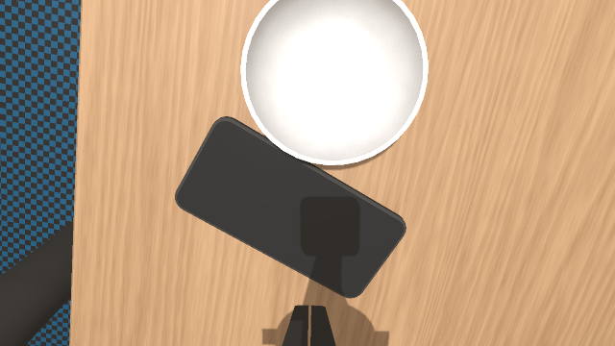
How much lateral travel brings the tool tip in line with the bowl near (x=333, y=76)? [cm]
1.3 cm right
Along the tool's pointing axis, how far past the tip is the phone near (x=288, y=209)? [cm]
roughly 18.7 cm
Moving forward 10 cm along where it's aimed, does the hand stay short of the bowl near (x=333, y=76)? Yes or no?
yes
